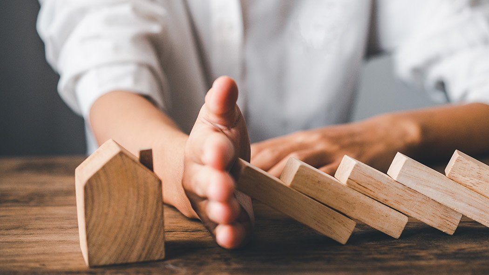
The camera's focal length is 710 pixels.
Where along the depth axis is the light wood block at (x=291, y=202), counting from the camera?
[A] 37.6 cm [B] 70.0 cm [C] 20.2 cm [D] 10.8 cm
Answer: [A] 37.6 cm
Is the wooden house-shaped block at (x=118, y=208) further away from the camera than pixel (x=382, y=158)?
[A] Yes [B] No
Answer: [B] No
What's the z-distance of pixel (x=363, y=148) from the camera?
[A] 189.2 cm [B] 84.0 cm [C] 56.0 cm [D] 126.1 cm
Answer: [C] 56.0 cm
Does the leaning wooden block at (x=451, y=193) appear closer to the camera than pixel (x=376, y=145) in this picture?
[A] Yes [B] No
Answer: [A] Yes
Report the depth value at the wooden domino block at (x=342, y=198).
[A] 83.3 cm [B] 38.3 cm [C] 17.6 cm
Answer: [B] 38.3 cm
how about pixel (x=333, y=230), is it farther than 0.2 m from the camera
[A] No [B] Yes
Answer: [B] Yes
